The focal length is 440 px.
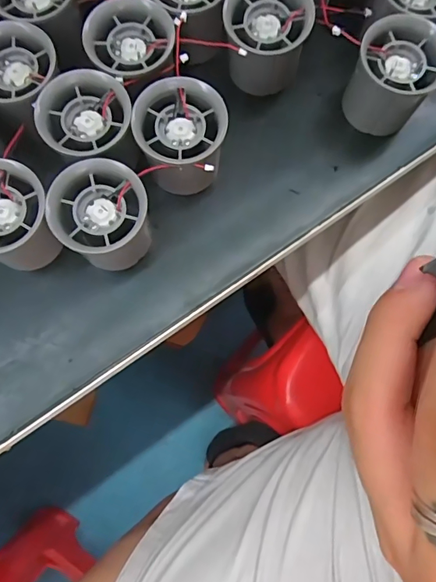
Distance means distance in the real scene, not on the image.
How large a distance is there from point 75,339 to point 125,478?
0.77 meters

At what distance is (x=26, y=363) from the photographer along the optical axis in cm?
27.7

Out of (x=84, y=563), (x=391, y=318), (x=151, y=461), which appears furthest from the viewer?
(x=151, y=461)

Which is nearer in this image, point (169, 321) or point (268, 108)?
point (169, 321)

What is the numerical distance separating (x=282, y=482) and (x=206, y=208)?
0.28 metres

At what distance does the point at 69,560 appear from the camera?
794 mm

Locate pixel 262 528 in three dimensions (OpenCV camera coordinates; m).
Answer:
(0.041, 0.215, 0.402)

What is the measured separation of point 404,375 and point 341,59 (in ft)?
0.94

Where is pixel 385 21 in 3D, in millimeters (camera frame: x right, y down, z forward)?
(106, -170, 276)

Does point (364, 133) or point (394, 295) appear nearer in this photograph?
point (394, 295)

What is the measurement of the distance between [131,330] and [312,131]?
196 millimetres

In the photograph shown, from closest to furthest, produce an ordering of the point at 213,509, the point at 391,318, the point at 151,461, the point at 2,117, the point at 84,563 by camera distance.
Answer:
the point at 391,318 < the point at 2,117 < the point at 213,509 < the point at 84,563 < the point at 151,461

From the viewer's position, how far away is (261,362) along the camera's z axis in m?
0.69

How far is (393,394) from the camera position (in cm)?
12.3

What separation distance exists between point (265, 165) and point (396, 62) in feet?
0.34

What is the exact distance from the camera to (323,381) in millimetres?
542

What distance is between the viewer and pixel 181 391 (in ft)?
3.20

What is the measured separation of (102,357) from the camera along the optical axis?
28.1 centimetres

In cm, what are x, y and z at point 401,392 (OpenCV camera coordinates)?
(5.1, 2.8, 12.3)

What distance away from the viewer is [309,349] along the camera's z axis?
21.93 inches

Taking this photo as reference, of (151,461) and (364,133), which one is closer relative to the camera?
(364,133)

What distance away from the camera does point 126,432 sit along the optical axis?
37.82 inches
